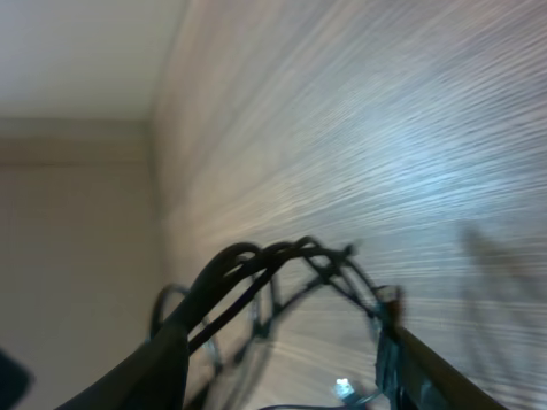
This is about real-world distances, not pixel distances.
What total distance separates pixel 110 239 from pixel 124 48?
434 mm

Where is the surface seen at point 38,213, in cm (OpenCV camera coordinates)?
(-51.5, 1.8, 83.4)

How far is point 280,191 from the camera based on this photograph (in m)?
0.396

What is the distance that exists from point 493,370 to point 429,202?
0.102m

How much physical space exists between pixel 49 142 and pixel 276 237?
711mm

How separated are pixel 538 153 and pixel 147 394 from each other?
19.2 cm

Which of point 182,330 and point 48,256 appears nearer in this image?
point 182,330

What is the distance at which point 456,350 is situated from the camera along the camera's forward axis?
8.78 inches

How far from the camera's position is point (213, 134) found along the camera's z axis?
1.839 feet

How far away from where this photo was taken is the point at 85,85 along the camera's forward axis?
0.781m

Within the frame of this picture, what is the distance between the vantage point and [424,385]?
67 mm

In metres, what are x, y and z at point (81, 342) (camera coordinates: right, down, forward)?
(-0.419, 0.301, 0.824)

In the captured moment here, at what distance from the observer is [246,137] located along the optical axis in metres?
0.459

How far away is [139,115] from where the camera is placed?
37.36 inches

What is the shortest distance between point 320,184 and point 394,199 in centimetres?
9.0

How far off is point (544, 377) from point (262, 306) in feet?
1.070

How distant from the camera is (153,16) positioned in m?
0.624

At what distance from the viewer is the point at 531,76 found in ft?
0.564

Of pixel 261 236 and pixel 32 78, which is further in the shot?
pixel 32 78

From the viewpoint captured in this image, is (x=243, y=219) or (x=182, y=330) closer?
(x=182, y=330)

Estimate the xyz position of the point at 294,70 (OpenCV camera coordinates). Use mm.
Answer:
(21, -127, 350)

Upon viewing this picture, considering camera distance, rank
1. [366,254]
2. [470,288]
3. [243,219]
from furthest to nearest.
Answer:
[243,219]
[366,254]
[470,288]

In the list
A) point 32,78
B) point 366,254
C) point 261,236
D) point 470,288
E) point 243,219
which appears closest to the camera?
point 470,288
